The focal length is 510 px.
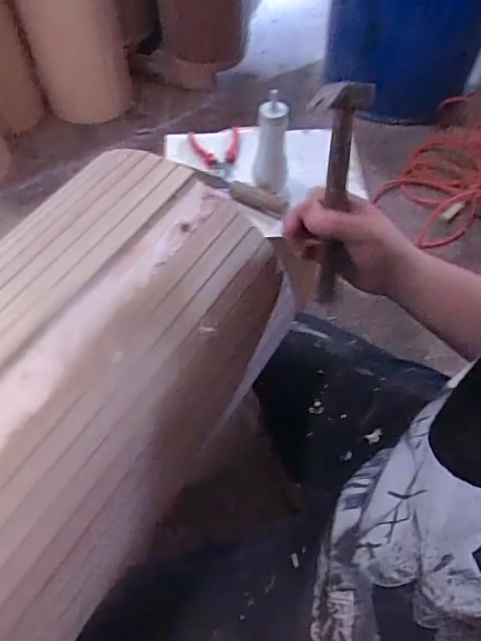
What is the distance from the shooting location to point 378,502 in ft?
1.129

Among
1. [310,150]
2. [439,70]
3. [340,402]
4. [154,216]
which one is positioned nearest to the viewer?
[154,216]

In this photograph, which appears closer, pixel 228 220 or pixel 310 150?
pixel 228 220

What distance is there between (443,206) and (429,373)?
1.086 metres

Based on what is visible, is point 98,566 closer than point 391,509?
No

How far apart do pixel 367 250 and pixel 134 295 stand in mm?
220

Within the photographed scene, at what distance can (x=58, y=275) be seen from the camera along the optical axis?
1.473 ft

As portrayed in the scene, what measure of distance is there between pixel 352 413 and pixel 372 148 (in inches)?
53.40

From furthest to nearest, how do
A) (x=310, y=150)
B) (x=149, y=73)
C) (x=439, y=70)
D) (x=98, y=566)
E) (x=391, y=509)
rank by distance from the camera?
1. (x=149, y=73)
2. (x=439, y=70)
3. (x=310, y=150)
4. (x=98, y=566)
5. (x=391, y=509)

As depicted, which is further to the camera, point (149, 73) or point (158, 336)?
point (149, 73)

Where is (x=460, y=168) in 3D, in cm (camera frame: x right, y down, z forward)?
(73.6, -50.9, 169.6)

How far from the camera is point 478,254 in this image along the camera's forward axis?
1.552 metres

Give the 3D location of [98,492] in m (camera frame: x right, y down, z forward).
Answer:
(-0.121, 0.148, 0.435)

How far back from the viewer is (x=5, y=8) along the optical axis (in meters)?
1.484

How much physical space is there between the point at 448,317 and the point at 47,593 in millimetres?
442

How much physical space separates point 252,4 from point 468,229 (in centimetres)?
125.0

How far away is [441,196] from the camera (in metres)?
1.591

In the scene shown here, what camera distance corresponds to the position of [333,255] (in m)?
0.463

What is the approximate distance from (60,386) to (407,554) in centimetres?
29.0

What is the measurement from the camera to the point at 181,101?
1853mm

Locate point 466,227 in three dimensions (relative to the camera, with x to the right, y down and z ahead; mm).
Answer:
(697, -287, 1565)

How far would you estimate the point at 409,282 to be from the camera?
0.500 metres

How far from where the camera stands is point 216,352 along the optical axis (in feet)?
1.655
